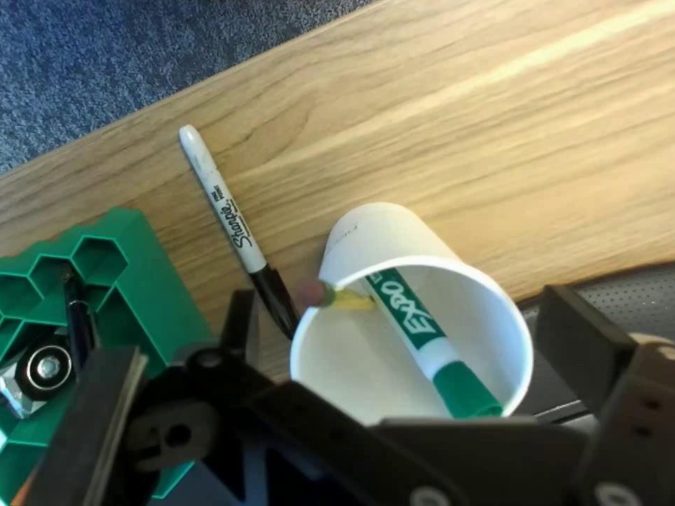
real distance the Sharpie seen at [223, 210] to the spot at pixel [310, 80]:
82 mm
